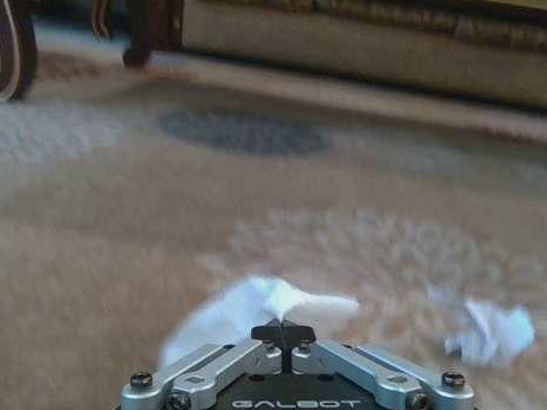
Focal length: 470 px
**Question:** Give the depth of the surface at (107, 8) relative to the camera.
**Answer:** About 2.15 meters.

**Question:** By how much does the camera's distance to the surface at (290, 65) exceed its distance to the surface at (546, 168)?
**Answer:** The surface at (290, 65) sits 0.91 meters further back.

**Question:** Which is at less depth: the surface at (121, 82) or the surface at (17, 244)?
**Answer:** The surface at (17, 244) is the nearer one.

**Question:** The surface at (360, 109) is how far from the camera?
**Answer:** The camera is 1.47 meters from the surface at (360, 109).

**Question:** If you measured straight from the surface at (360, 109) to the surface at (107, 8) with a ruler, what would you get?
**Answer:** Looks like 1.38 meters.

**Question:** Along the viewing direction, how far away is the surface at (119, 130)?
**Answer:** The surface at (119, 130) sits about 0.86 meters away.

